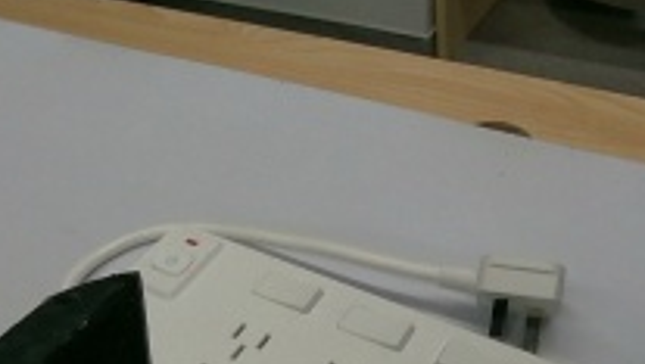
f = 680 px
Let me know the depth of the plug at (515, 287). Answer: About 26.8cm
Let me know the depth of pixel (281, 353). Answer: About 26.6cm
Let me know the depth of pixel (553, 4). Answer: About 188.0cm
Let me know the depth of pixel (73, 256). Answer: About 36.4cm
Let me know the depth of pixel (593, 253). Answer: About 31.8cm
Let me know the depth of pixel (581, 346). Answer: About 27.8cm
